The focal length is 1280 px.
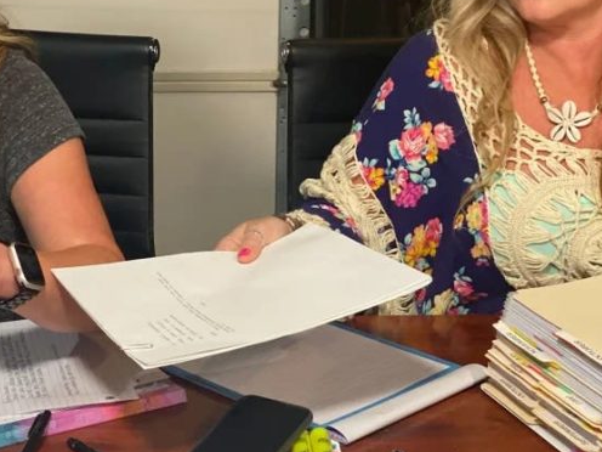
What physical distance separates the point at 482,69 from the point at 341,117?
11.0 inches

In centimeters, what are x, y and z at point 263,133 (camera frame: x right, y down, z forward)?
(-10, -25, 348)

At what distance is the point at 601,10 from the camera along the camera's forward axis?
6.00ft

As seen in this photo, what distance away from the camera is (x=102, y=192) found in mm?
2069

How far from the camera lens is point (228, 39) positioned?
3.38 meters

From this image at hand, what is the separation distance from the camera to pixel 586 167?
179cm

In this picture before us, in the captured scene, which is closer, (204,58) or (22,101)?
(22,101)

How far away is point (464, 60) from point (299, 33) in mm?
1580

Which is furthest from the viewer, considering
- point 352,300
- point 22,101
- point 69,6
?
point 69,6

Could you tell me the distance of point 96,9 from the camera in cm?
329

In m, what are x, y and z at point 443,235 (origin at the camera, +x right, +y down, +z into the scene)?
(0.21, 0.01, 1.88)

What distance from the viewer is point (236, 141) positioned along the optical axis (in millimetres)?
3478

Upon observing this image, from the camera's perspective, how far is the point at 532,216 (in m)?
1.80

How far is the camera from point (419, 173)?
1.87 metres

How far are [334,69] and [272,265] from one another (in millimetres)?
710

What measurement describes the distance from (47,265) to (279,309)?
0.36 m

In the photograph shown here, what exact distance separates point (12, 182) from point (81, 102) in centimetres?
32

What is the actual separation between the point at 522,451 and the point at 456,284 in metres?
0.64

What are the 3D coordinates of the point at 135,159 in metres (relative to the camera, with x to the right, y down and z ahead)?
(-0.26, -0.10, 2.03)

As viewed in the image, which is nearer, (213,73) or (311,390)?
(311,390)

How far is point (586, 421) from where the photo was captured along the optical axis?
1246 millimetres

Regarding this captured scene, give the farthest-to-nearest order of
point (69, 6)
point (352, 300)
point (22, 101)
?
1. point (69, 6)
2. point (22, 101)
3. point (352, 300)

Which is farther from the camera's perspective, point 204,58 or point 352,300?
point 204,58
